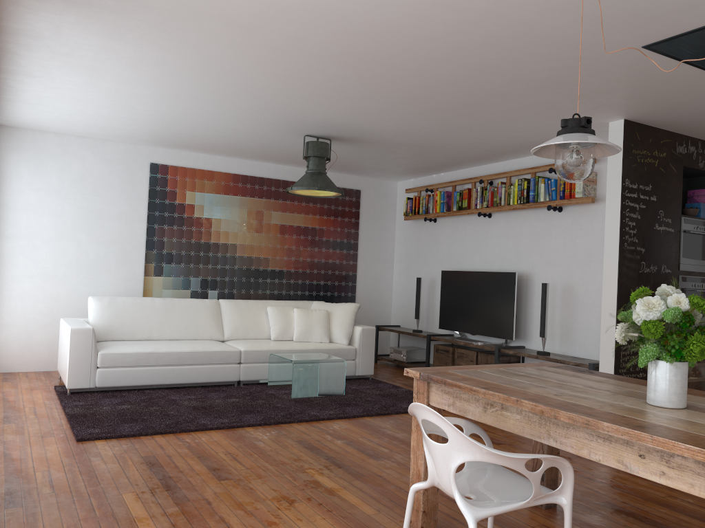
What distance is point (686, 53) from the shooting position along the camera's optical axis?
3.56 meters

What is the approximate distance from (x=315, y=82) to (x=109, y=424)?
2820mm

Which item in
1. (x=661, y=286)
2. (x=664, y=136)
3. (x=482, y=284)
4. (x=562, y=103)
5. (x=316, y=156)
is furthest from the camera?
(x=482, y=284)

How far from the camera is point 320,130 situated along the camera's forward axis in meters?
5.73

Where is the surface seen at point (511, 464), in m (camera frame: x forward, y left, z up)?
(2.04, -0.53, -0.67)

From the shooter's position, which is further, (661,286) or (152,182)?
(152,182)

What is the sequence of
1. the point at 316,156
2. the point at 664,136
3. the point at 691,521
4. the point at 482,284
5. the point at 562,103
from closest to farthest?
the point at 691,521 → the point at 562,103 → the point at 664,136 → the point at 316,156 → the point at 482,284

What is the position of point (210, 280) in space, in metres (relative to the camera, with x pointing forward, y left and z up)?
(7.25, 1.69, -0.19)

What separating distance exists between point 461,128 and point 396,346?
3.83m

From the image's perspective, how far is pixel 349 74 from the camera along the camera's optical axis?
4.11 m

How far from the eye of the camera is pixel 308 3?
10.0 ft

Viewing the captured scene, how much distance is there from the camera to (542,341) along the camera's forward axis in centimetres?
584

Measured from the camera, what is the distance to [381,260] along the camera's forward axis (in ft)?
27.8

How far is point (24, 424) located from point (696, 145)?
583 cm

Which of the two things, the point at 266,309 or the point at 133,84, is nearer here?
the point at 133,84

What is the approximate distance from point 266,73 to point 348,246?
4.19 metres

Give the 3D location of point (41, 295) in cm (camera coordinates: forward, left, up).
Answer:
(637, 324, -33)

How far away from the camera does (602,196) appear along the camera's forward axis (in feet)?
18.5

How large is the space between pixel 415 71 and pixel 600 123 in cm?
193

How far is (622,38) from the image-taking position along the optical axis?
10.8ft

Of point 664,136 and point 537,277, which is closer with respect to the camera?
point 664,136

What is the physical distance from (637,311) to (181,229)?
5740mm

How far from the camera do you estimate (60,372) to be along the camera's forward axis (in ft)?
18.8
